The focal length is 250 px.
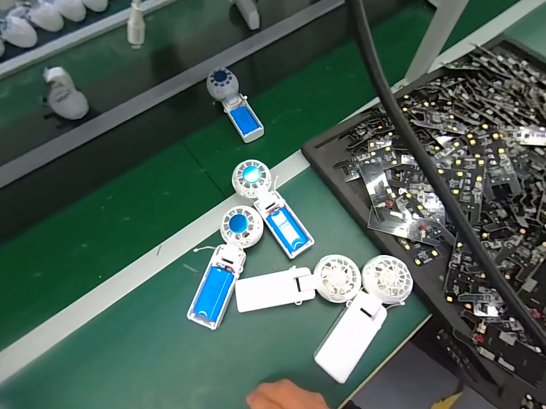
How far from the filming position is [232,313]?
0.363 metres

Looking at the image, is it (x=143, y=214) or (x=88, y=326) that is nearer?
(x=88, y=326)

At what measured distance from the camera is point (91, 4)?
2.267 feet

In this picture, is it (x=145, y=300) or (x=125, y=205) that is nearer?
(x=145, y=300)

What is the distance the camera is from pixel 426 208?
1.271 ft

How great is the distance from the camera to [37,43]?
2.162 ft

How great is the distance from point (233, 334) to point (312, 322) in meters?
0.115

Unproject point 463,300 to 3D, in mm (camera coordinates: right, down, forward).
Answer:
(266, 134, 345)

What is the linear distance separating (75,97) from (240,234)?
1.601 feet

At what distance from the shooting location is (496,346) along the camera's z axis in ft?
1.031

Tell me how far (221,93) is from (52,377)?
0.532 metres

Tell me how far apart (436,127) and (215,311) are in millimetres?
448

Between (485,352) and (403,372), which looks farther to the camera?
(403,372)

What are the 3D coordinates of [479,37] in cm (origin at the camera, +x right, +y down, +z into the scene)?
(47.2, -38.1, 56.3)

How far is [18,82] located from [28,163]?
362 mm

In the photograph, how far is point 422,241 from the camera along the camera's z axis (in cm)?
37.4

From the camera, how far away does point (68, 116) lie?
1.702 ft

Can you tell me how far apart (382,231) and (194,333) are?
314 mm

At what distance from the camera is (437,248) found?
36.9cm

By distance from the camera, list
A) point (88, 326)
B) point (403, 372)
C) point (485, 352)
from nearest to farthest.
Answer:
1. point (485, 352)
2. point (88, 326)
3. point (403, 372)

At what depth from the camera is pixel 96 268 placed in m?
0.406

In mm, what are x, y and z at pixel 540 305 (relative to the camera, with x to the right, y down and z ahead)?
(343, 130, 317)

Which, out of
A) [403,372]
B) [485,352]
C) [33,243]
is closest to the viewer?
[485,352]
